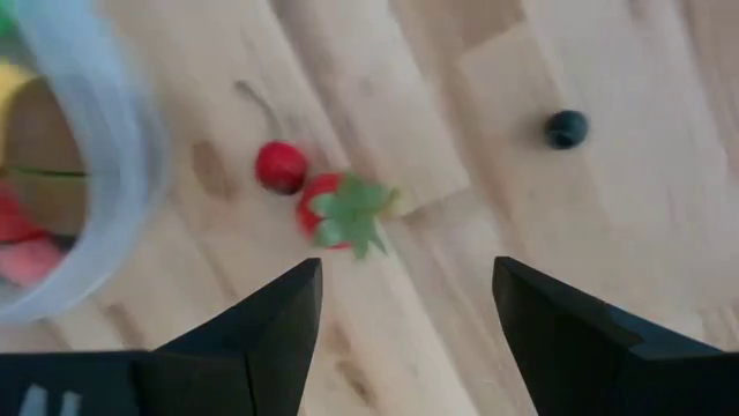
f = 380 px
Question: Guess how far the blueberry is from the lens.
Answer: 13.7 cm

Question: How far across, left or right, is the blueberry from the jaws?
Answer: right 5.9 cm

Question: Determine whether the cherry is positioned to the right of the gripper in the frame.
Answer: no

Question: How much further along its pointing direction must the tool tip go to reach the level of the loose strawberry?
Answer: 3.3 cm

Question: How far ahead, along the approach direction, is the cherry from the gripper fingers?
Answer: 5.6 cm

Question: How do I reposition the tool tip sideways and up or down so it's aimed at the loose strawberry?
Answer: left 2.6 cm, up 0.6 cm

